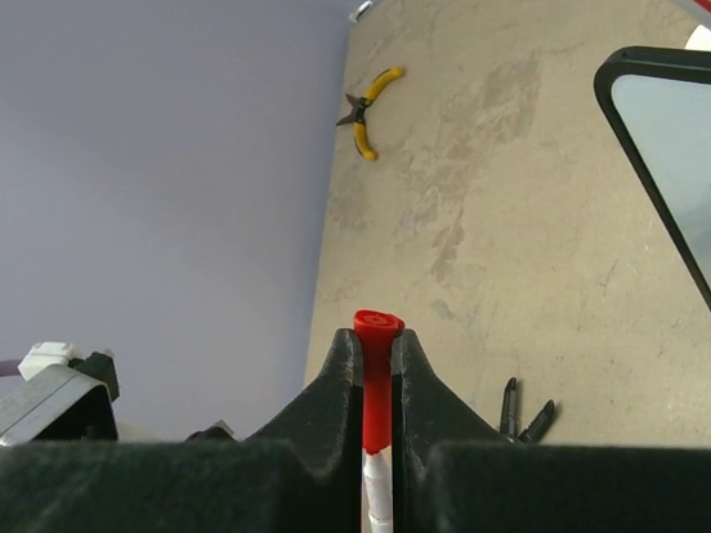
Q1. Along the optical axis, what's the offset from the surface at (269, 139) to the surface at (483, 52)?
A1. -25.0 cm.

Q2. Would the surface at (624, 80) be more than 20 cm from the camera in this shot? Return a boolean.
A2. False

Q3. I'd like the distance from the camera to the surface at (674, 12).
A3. 37.0 cm.

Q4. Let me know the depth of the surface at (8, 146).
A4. 65.0 cm.

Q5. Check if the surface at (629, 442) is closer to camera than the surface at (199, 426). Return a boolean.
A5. True

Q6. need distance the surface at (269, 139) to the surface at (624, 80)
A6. 69.0 cm.

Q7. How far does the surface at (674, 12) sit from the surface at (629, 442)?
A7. 28.8 cm.

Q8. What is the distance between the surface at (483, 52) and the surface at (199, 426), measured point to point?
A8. 54.2 cm.

